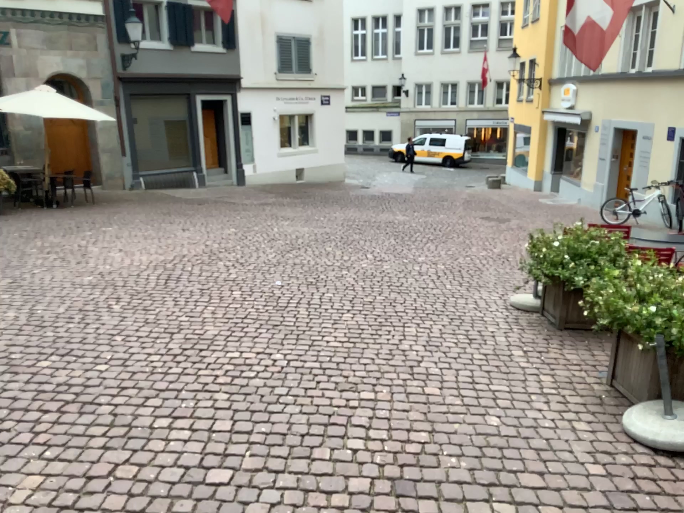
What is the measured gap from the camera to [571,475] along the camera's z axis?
8.43 feet

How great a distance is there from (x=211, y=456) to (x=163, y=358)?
1.28 m

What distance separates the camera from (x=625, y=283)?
10.7 feet

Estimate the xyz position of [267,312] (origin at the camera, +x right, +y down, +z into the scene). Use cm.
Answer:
(-60, 48, 482)

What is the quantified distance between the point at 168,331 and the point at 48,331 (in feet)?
2.80

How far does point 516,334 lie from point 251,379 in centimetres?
225

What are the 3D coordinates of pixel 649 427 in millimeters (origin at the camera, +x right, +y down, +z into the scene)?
(1602, 874, 2854)

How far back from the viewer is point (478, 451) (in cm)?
274

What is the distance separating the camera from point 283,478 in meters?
2.46

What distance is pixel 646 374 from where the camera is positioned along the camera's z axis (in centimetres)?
324

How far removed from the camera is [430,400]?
3.27 metres

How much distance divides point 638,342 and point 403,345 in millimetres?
1582

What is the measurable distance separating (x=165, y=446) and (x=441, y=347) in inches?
86.1

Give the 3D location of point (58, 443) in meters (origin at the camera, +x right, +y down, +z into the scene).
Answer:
(-1.32, 0.89, 2.66)

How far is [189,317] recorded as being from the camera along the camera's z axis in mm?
4570

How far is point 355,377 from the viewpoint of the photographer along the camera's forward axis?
357 centimetres

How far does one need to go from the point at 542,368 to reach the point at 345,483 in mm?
1954

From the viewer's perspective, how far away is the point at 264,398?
3219 mm
